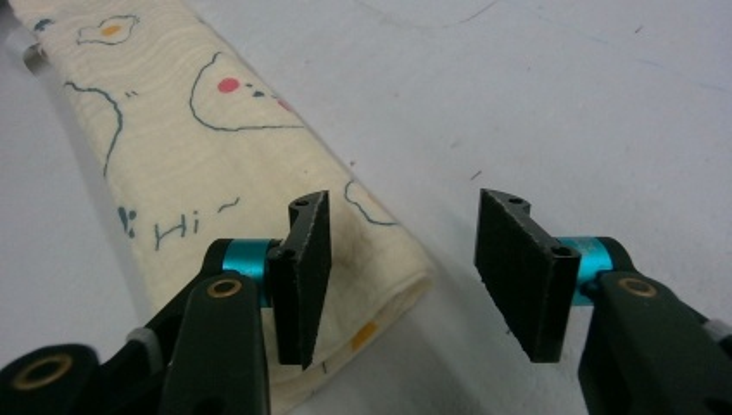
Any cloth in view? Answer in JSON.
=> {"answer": true}
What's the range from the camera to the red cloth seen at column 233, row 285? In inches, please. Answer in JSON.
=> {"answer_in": null}
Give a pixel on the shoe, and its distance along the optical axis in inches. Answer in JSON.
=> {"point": null, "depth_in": null}
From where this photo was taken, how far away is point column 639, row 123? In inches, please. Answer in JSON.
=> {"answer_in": 4.8}
